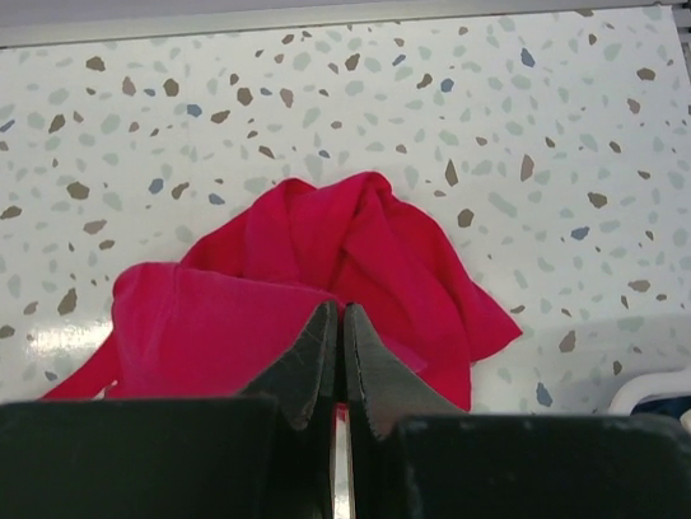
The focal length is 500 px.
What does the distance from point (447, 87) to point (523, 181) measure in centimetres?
11.9

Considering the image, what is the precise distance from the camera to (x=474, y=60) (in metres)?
0.496

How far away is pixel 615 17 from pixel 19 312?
644 mm

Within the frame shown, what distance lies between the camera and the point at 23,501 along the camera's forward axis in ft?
0.098

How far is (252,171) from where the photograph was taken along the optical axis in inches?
18.29

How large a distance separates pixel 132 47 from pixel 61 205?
0.168 m

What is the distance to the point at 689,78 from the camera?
51.1 cm

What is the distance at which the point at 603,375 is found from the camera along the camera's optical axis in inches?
17.63

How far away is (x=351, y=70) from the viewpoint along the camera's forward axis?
1.599 ft

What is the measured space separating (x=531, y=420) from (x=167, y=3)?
0.555 metres

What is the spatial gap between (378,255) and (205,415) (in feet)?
1.236

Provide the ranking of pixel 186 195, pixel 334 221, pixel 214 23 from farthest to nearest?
1. pixel 214 23
2. pixel 186 195
3. pixel 334 221

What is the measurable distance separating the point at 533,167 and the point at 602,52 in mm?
149

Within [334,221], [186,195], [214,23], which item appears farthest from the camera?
[214,23]

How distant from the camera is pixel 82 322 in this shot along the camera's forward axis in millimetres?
434

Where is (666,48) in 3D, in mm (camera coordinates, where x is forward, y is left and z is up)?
(508, -331, 217)

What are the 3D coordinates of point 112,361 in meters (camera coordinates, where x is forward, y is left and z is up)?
(0.400, 0.187, -0.082)

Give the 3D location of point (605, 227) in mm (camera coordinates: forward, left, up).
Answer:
(472, -246, 31)

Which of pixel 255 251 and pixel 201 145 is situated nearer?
pixel 255 251

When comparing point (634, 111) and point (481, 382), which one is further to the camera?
point (634, 111)

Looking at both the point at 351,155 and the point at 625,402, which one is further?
the point at 351,155

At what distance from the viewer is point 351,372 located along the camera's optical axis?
95 mm

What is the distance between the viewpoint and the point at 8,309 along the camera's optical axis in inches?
17.02
